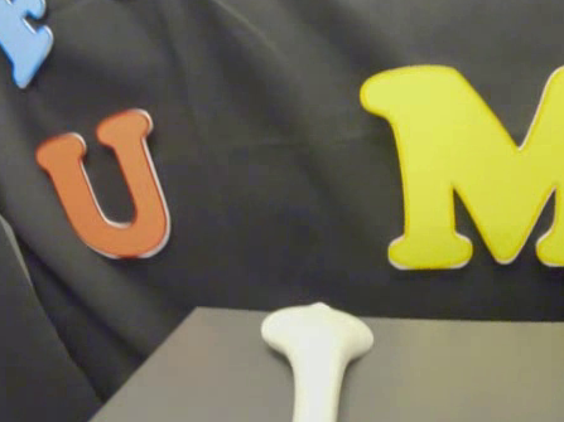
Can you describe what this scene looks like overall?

Colorful cut-out letters, including an orange U and a large yellow M, are set against a dark fabric backdrop. In front of it is a flat grey surface, with a smooth white object that has a wide, rounded top and a narrower stem at the bottom of the view. Part of a blue shape is also visible in the top left corner.

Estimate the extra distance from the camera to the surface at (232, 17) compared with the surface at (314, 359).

approximately 146 mm

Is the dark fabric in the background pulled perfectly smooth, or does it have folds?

It hangs with some visible folds and creases.

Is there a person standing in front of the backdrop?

No, nobody is visible.

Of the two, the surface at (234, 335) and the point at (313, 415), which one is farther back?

the surface at (234, 335)

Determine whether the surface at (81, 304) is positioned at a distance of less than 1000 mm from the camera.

yes

